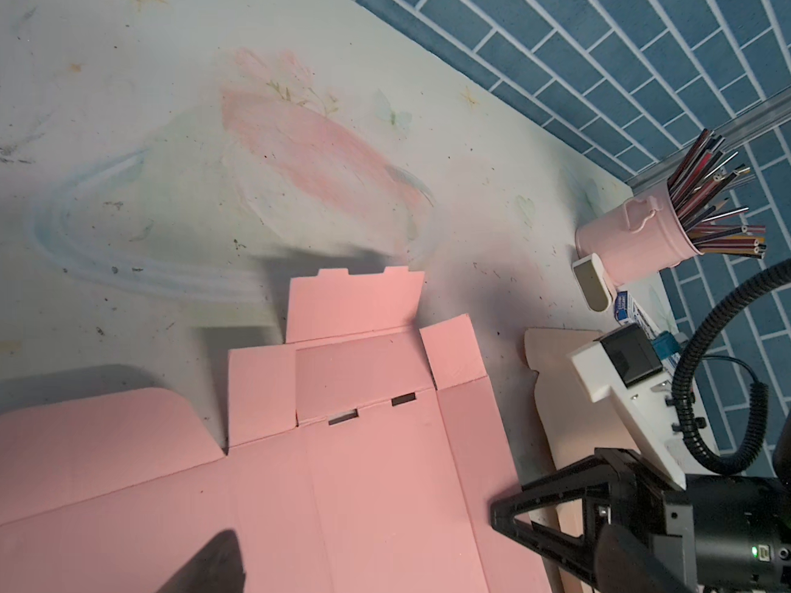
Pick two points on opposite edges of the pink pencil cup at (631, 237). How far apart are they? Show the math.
True span ~ 8.8 cm
Edge pixels: (616, 206), (649, 274)
Span in pixels = sqrt((649 - 616)**2 + (274 - 206)**2) = 76 px
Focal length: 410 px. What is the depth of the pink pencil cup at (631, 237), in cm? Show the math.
Distance = focal length * true span / span in pixels = 410 * 8.8 / 76 = 47.5 cm
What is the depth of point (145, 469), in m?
0.181
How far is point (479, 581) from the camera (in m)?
0.265
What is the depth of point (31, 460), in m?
0.159
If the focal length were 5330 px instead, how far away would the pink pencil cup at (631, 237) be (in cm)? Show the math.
Distance = focal length * true span / span in pixels = 5330 * 8.8 / 76 = 617.2 cm
